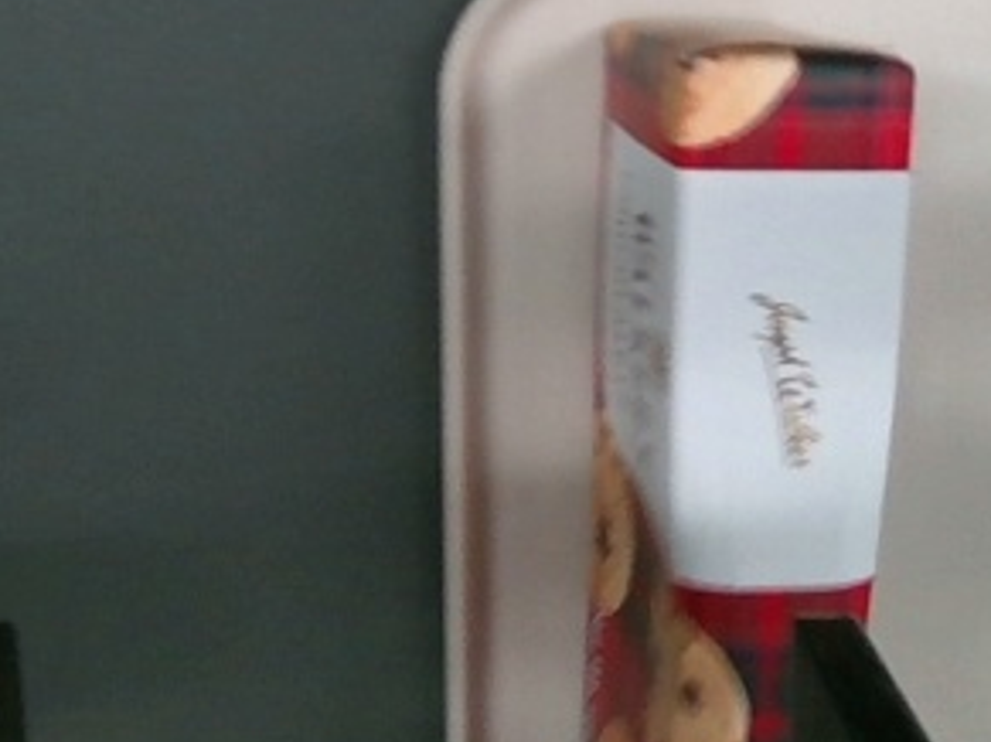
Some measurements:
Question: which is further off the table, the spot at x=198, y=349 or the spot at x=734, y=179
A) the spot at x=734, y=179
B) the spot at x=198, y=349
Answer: A

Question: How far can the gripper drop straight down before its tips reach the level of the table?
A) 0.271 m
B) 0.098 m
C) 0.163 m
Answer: B

